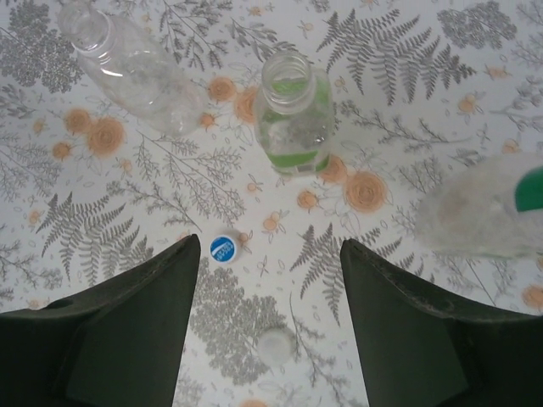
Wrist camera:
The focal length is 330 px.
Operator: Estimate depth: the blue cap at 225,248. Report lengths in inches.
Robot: From where the picture was taken, the blue cap at 225,248 is about 12.8 in away.
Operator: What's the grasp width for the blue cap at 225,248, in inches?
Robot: To fit around the blue cap at 225,248, the fingers should spread 1.0 in.
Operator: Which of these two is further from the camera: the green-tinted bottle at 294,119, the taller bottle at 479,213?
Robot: Between the green-tinted bottle at 294,119 and the taller bottle at 479,213, the greater distance from the camera belongs to the taller bottle.
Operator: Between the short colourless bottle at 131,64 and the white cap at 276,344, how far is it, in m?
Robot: As the crow flies, the white cap at 276,344 to the short colourless bottle at 131,64 is 0.271 m.
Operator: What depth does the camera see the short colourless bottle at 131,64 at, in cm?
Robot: The distance between the lens and the short colourless bottle at 131,64 is 24.1 cm.
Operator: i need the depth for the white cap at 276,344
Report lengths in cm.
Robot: Along the camera's viewing axis, the white cap at 276,344 is 31.9 cm out.
